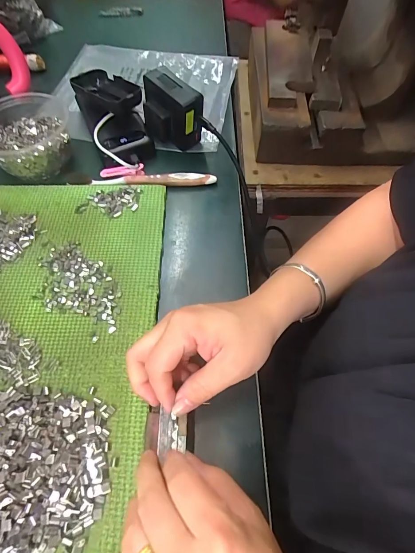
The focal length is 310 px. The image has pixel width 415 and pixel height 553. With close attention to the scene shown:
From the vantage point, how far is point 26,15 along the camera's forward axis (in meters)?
0.57

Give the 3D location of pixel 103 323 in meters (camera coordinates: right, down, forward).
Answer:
(-0.098, 0.044, 0.297)

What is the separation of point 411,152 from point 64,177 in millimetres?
448

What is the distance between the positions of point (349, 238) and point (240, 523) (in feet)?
0.75

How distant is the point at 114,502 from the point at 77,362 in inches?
4.44

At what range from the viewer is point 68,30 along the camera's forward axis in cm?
74.6

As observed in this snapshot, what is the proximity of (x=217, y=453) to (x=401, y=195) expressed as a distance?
0.896 ft

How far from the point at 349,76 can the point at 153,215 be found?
0.34 metres

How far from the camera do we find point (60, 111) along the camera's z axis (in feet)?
1.34

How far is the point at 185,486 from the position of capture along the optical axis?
0.18m

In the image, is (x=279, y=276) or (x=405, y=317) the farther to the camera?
(x=279, y=276)

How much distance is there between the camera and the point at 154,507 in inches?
7.07

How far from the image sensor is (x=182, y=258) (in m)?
0.35

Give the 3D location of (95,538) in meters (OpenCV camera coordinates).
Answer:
(-0.078, 0.182, 0.219)

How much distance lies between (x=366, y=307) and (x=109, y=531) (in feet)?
0.78

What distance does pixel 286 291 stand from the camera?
0.26 meters

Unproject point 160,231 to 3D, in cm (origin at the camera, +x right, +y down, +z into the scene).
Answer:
(-5.3, -5.1, 35.5)

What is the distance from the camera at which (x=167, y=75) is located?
1.292ft

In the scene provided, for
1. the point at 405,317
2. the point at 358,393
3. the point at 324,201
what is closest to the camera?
the point at 358,393

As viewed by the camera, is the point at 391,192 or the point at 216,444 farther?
the point at 391,192

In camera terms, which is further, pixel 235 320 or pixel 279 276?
pixel 279 276

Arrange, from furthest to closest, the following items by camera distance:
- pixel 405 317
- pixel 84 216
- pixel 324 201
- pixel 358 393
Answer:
pixel 324 201 → pixel 84 216 → pixel 405 317 → pixel 358 393

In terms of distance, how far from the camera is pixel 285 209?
1.458 ft
